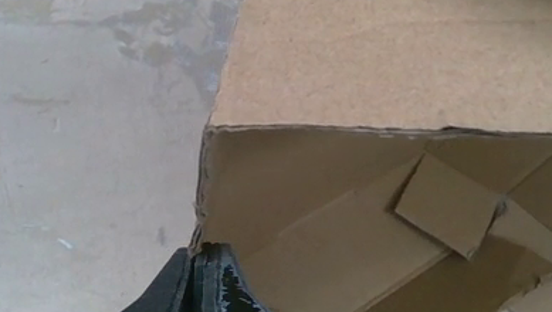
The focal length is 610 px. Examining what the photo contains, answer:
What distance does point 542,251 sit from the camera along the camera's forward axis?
1.280 feet

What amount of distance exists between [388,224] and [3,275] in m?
0.223

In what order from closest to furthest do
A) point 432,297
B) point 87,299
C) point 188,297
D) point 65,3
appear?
1. point 188,297
2. point 87,299
3. point 432,297
4. point 65,3

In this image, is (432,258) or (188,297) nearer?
(188,297)

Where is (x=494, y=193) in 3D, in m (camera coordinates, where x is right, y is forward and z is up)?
(0.138, 0.394, -0.024)

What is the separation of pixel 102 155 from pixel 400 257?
18.8 centimetres

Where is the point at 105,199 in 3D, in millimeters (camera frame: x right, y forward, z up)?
(-98, 344, -25)

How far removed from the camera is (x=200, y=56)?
0.400 m

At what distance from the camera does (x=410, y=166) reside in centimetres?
39.6

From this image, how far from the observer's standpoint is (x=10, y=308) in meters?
0.307

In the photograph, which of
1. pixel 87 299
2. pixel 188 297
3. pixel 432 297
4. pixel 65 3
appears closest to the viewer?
pixel 188 297

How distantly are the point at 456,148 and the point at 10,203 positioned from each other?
0.865 feet

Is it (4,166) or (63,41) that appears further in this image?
(63,41)

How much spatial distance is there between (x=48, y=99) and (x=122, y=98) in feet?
0.145

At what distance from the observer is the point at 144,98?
1.236ft

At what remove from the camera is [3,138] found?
0.344m

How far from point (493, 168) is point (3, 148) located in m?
0.292

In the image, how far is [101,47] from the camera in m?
0.384

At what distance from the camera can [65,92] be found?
0.365 meters

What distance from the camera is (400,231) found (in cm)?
37.8

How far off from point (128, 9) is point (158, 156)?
0.109 m

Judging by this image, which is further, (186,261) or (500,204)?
(500,204)

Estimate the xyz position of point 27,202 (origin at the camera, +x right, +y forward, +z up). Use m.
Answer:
(-0.139, 0.332, -0.026)
